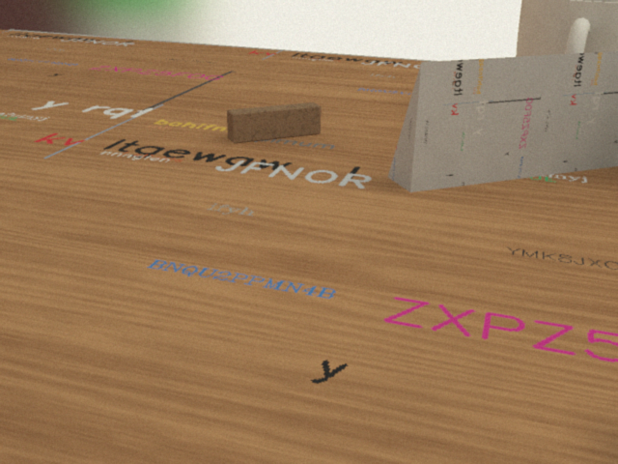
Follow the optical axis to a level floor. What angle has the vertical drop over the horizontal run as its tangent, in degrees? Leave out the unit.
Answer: 24
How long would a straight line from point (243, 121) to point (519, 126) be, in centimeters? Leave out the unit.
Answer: 15.3
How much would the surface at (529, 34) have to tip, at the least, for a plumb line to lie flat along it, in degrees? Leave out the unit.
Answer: 2
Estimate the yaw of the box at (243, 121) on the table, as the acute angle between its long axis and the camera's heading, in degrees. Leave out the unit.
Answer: 64
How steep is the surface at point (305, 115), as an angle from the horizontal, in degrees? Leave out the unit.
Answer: 90
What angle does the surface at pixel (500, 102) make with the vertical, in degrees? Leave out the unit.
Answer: 0
